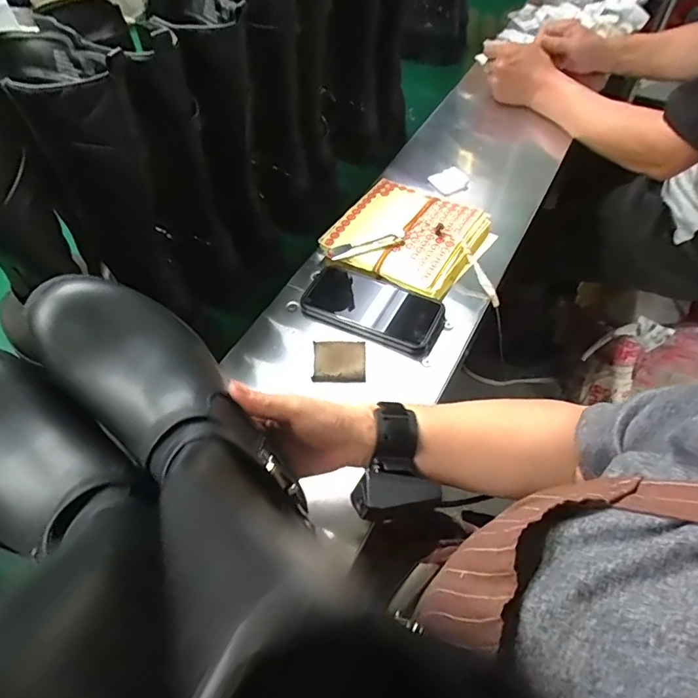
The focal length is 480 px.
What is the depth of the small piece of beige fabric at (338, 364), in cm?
54.5
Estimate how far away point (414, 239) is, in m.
0.63
